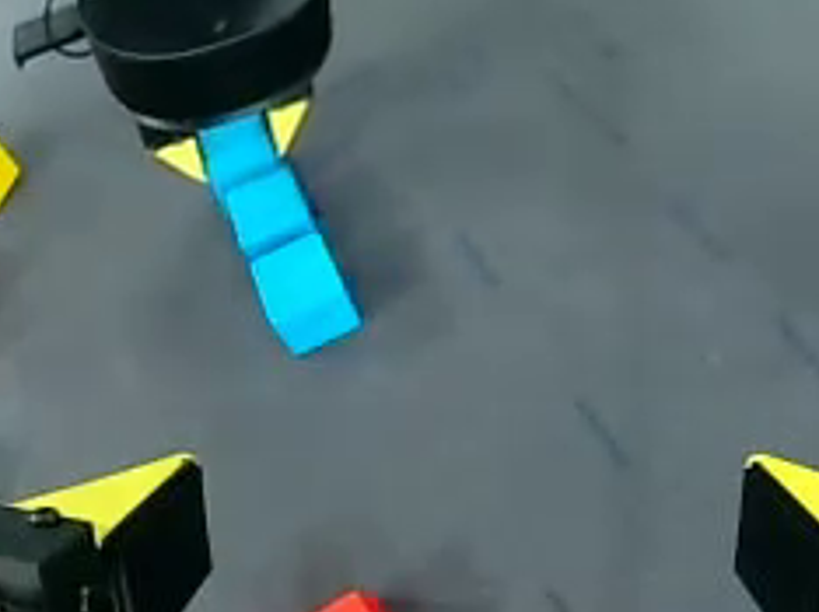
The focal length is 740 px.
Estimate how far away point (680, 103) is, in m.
0.340
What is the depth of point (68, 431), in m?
0.266
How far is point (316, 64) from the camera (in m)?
0.193
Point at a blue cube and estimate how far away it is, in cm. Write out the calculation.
Pixel: (302, 288)
Endpoints: (281, 250), (326, 341)
Apparent size = √((326 − 281)² + (341 − 250)²) = 102 px
Actual size ≈ 3.8 cm
Depth = focal length × actual size ÷ apparent size = 740 × 3.8 ÷ 102 = 27.6 cm
